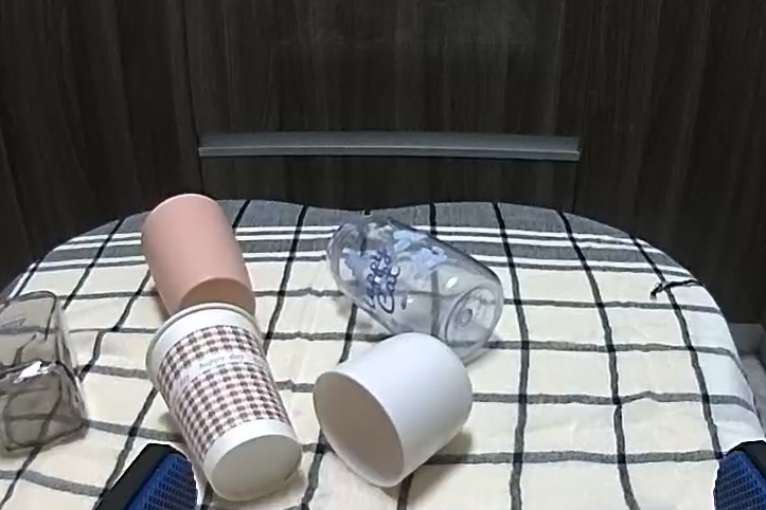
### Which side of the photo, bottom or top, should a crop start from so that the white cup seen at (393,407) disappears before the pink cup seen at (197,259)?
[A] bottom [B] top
[A] bottom

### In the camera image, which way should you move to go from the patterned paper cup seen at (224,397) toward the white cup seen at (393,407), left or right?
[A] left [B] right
[B] right

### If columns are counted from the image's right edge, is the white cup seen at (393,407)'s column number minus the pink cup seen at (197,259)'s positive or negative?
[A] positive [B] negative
[B] negative

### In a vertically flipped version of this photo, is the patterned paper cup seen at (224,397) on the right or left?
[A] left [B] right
[A] left

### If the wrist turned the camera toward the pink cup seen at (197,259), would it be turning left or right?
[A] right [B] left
[B] left

